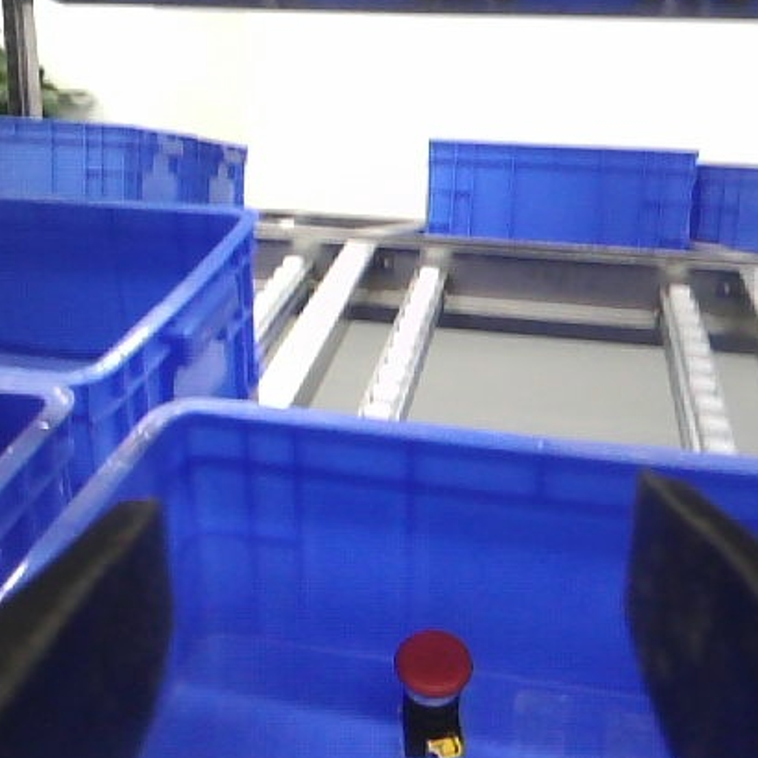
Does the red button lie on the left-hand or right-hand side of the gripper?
Right.

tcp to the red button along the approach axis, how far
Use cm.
26.5 cm.

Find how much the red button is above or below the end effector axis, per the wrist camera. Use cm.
25.2 cm down.

